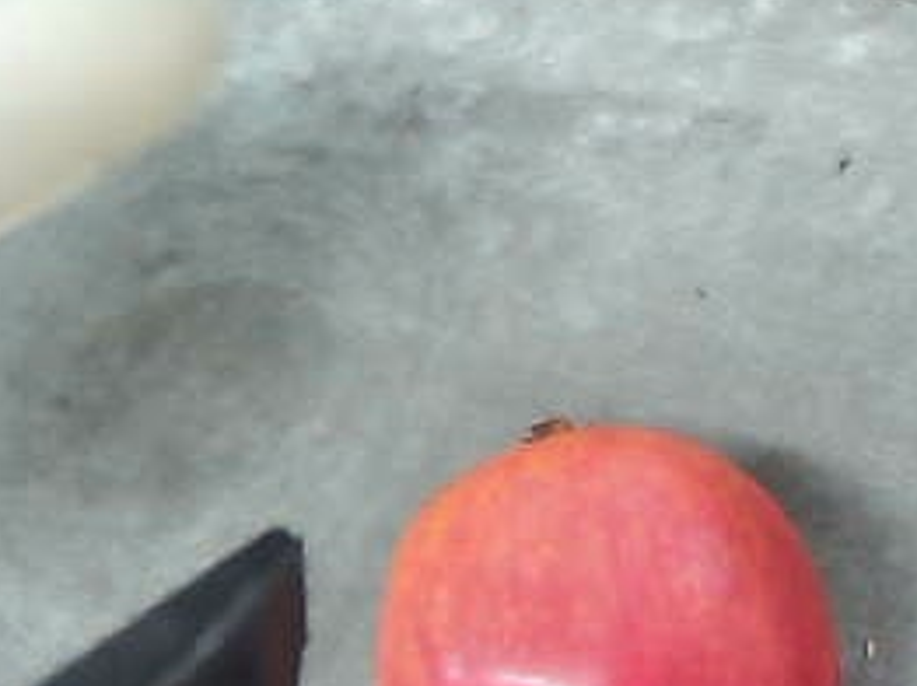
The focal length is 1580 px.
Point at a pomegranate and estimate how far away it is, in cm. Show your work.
Position in the image: (610, 638)
Edges: (379, 684), (838, 684)
Size in pixels = 838 - 379 = 459 px
Actual size: about 7.2 cm
Depth = focal length * actual size / size in pixels = 1580 * 7.2 / 459 = 24.8 cm
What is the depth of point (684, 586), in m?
0.237
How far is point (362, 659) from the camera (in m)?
0.324
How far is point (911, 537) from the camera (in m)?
0.297
